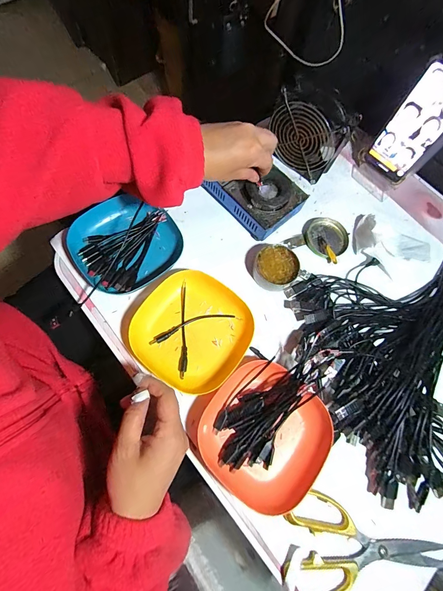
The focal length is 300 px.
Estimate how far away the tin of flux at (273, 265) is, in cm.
43.9
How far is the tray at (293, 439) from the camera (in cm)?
35.4
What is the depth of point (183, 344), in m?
0.40
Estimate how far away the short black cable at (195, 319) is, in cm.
40.3
